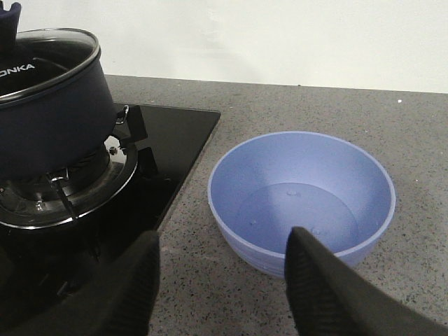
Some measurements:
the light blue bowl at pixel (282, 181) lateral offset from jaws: right by 61 mm
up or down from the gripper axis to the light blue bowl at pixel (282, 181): down
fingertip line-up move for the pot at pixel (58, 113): left by 147 mm, up by 2 mm
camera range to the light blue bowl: 359 mm
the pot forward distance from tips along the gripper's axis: 205 mm
